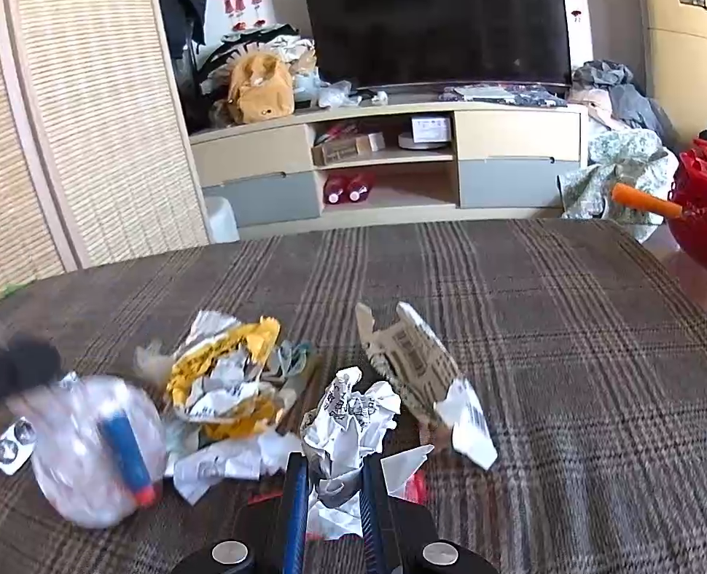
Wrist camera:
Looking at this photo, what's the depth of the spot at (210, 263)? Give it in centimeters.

It's 57.3 cm away.

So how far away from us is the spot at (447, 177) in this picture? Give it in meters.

It's 1.746 m away.

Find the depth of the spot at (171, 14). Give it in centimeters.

The camera is 156.1 cm from the spot at (171, 14).

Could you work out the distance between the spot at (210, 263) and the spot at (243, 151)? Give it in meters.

Roughly 1.103 m.

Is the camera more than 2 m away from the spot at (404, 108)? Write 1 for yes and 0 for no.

0

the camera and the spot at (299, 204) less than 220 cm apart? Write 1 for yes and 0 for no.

1

